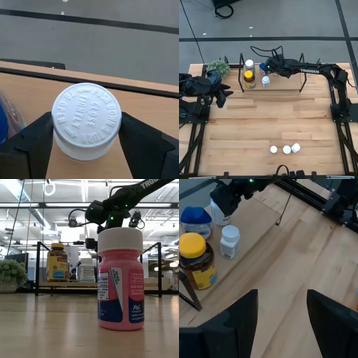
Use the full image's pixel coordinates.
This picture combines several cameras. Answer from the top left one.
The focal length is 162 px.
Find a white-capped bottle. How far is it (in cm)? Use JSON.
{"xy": [87, 121], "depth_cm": 9.6}
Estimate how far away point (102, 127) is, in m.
0.094
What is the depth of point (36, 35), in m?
1.396
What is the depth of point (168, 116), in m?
0.196
